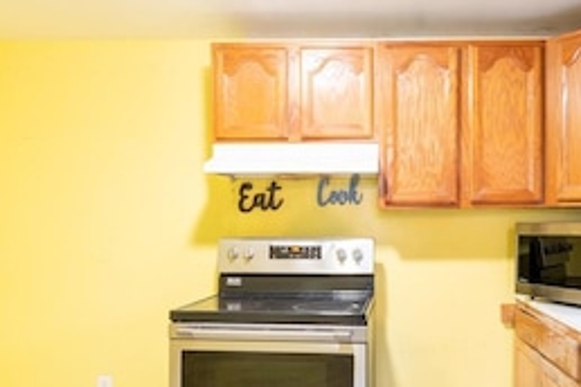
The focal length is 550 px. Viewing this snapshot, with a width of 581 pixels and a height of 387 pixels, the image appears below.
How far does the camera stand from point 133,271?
297cm

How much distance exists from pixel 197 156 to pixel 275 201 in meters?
0.47

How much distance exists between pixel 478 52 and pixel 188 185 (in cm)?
158

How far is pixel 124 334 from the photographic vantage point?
2.96 meters

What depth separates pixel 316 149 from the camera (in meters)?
2.50

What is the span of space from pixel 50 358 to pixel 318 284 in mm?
1456

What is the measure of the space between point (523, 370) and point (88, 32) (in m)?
2.68

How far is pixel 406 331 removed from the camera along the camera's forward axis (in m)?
2.70

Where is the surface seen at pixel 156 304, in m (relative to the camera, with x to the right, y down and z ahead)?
(-0.65, 0.58, 2.93)

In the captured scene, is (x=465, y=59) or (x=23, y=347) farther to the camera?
(x=23, y=347)

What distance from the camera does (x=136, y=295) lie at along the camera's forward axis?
296cm

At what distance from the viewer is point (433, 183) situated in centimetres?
244

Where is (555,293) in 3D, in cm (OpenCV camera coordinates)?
(116, 44, 220)

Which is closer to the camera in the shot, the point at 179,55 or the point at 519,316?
the point at 519,316

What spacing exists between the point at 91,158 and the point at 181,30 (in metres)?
0.81

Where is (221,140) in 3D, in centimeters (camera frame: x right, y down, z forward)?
(-28, -23, 264)

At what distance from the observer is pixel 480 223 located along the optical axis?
8.77ft

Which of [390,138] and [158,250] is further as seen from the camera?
[158,250]

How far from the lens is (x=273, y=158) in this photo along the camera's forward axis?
2.50 metres

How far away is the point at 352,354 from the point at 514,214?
4.04 feet

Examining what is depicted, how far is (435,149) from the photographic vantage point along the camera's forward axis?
2446mm
